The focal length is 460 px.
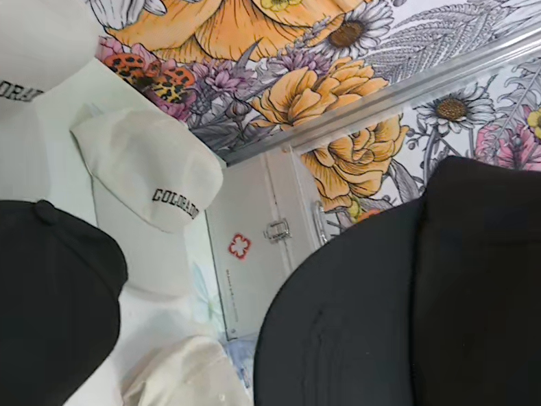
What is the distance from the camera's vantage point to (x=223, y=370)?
49.6 centimetres

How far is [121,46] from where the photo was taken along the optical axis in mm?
605

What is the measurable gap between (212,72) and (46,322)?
51.1 cm

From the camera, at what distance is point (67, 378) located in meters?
0.271

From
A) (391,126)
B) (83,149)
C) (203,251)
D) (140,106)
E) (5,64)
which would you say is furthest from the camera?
(391,126)

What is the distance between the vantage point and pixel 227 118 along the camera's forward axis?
0.824m

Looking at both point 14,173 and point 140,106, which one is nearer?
point 14,173

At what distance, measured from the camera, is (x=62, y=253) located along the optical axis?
26.9cm

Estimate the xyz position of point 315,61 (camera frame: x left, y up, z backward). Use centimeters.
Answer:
(-6.9, 21.1, -74.1)

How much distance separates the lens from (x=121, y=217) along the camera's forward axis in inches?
19.92

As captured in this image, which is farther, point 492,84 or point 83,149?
point 492,84

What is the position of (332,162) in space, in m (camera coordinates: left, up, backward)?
(-0.117, 0.074, -0.908)

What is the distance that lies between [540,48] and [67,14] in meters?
0.772

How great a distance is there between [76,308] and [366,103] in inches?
28.37

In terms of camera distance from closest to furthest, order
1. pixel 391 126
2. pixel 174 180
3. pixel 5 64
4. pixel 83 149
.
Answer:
pixel 5 64 → pixel 83 149 → pixel 174 180 → pixel 391 126

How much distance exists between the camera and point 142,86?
684mm

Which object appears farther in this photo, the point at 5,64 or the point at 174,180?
the point at 174,180

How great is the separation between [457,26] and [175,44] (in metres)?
0.452

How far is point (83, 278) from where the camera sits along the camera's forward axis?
27.7 cm

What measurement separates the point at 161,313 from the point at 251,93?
1.275ft

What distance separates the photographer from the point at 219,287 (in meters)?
0.702

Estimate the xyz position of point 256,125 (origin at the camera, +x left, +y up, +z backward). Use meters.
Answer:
(0.030, 0.137, -0.869)

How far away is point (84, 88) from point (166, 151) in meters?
0.119
